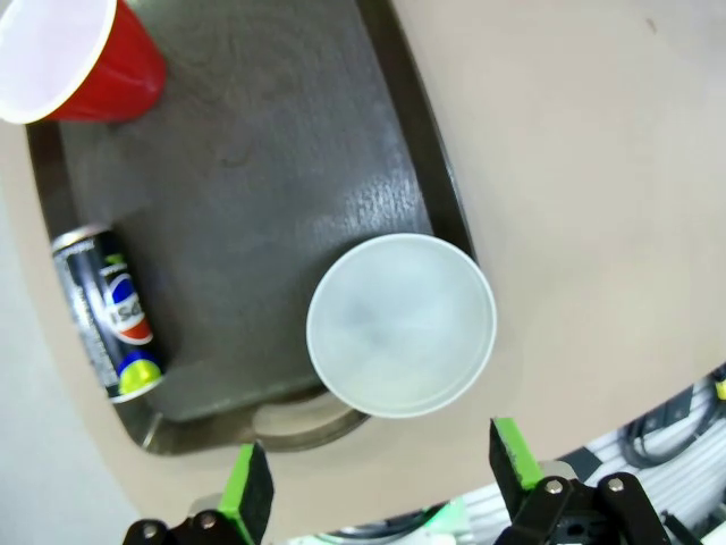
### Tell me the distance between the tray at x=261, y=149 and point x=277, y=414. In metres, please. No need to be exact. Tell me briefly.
approx 0.20 m

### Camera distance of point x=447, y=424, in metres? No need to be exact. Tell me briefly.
Roughly 0.32 m.

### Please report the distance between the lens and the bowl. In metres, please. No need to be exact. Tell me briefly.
0.29 m or so.

